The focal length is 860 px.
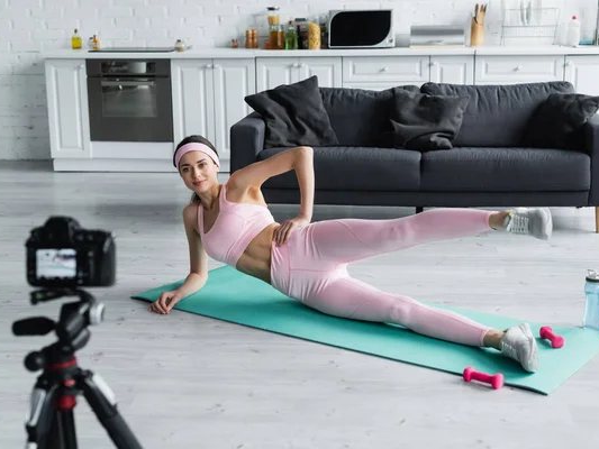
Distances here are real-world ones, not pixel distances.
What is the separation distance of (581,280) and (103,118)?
3897mm

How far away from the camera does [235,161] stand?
15.2 ft

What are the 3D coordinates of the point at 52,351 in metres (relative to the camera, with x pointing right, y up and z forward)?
(-0.40, -0.21, 1.40)

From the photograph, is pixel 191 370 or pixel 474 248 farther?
pixel 474 248

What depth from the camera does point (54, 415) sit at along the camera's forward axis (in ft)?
4.76

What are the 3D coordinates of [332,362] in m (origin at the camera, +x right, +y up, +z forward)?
(0.11, -0.45, 2.82)

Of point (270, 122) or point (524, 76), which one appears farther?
point (524, 76)

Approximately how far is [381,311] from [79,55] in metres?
4.03

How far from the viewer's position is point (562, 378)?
2624mm

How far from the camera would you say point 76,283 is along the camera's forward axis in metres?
1.38

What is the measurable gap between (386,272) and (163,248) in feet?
3.77

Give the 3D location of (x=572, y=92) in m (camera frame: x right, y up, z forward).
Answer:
(1.57, 0.76, 4.96)

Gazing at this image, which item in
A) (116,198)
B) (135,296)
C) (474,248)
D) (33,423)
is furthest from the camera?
(116,198)

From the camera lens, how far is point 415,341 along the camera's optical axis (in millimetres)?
2935

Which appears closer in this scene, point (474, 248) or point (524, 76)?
point (474, 248)

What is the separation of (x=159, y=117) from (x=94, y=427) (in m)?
4.18

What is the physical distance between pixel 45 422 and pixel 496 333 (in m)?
1.72

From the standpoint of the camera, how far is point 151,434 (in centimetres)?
233

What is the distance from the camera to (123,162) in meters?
6.46

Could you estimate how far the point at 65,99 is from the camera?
639 cm

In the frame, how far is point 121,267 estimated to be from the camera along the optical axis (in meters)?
3.97

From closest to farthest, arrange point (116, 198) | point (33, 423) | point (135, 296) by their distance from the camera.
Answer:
point (33, 423)
point (135, 296)
point (116, 198)

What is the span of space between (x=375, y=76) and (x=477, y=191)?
1874 mm
